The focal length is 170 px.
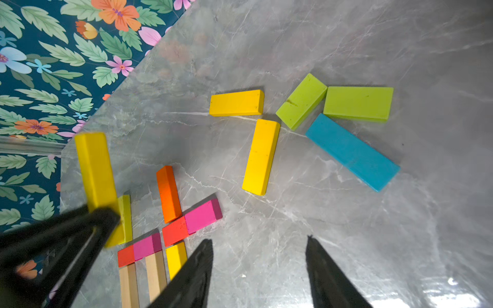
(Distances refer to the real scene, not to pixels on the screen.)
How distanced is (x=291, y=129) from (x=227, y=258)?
191 millimetres

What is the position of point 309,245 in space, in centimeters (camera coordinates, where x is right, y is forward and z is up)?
(3.0, 9.1, -4.7)

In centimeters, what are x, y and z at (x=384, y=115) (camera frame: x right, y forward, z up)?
(12.7, 16.5, 3.1)

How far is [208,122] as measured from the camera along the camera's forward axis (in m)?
0.296

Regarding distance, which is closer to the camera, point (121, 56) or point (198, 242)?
point (198, 242)

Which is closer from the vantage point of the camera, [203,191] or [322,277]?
[322,277]

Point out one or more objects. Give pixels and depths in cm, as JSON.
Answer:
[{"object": "orange block", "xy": [167, 193], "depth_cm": 30.2}]

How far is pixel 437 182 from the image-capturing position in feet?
0.499

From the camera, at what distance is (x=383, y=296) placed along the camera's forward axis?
16.0cm

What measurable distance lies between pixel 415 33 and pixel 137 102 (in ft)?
1.656

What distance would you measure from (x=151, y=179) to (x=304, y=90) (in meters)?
0.330

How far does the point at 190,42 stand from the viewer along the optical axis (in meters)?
0.347

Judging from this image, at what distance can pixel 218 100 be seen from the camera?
0.886 ft

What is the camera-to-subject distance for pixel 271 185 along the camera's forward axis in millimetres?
226

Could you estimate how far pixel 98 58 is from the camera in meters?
0.412

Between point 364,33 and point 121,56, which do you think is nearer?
point 364,33

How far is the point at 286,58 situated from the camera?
23.9cm

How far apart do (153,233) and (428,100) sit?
0.437 m
